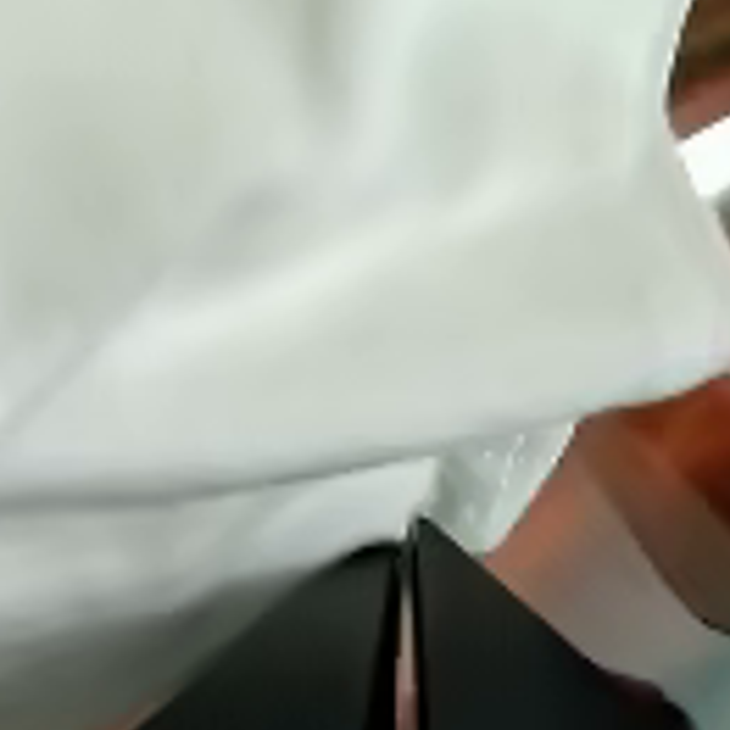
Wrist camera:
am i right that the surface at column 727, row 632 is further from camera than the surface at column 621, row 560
yes
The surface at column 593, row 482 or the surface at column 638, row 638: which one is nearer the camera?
surface at column 593, row 482
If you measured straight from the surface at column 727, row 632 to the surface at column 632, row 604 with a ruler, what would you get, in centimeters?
5.2
